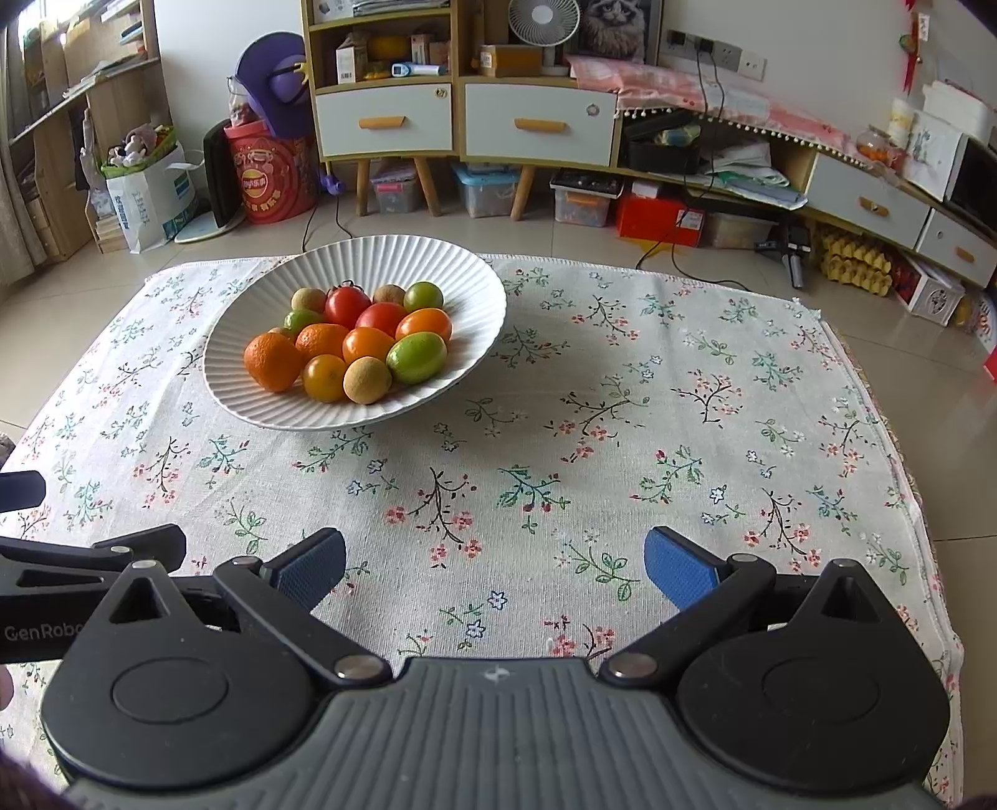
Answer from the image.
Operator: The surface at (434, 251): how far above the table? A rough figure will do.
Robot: 0.04m.
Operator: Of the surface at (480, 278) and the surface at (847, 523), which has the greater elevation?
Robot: The surface at (480, 278).
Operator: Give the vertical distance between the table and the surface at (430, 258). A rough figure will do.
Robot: 0.04m.
